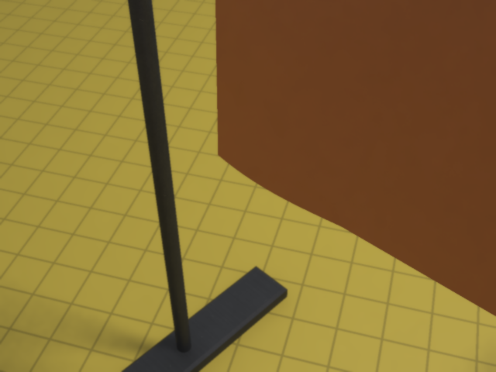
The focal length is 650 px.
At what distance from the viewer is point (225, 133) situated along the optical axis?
0.226 metres

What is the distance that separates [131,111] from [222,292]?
0.241 metres

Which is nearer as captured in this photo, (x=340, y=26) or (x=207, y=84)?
(x=340, y=26)

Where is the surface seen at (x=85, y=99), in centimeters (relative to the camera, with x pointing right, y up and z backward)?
(-15.7, 8.4, -62.6)

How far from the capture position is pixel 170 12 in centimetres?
75.5

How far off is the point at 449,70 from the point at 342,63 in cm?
3.1

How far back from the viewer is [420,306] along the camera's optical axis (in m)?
0.441

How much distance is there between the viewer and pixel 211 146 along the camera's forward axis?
57.1 centimetres

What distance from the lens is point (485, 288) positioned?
0.180 metres

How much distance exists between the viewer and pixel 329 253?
1.565 feet

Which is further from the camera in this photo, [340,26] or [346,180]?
[346,180]

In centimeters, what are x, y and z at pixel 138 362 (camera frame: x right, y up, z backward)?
(-6.7, -10.8, -39.7)

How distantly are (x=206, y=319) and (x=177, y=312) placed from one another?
50 mm

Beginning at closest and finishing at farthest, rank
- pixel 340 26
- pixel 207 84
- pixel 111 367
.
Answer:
pixel 340 26 < pixel 111 367 < pixel 207 84

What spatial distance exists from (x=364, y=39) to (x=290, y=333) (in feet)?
0.962

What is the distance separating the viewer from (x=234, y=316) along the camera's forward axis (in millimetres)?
421

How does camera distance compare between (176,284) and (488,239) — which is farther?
(176,284)

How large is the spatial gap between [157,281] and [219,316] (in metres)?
0.061

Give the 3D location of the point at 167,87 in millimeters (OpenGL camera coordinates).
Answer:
(-79, 97, -640)

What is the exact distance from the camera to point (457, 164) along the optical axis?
0.166 m

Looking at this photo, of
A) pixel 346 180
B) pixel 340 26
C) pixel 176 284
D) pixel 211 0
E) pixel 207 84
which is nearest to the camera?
pixel 340 26

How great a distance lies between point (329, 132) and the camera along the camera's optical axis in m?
0.190

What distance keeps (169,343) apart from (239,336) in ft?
0.151
